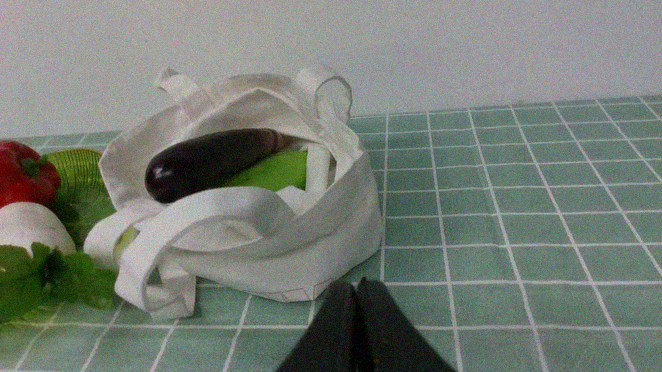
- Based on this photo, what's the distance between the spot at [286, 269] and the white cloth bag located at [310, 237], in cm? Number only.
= 2.9
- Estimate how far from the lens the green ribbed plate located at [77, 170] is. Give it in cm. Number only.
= 47.5
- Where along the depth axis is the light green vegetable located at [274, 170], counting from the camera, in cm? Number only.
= 42.6
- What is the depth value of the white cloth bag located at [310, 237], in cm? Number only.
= 31.4
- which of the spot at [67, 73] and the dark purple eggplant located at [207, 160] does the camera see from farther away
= spot at [67, 73]
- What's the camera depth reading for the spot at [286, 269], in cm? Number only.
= 32.2
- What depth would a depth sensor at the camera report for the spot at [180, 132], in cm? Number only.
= 43.7
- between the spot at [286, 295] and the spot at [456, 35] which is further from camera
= spot at [456, 35]
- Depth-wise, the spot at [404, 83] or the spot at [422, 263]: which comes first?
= spot at [422, 263]
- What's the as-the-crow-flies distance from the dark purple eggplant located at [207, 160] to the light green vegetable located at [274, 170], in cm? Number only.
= 7.2
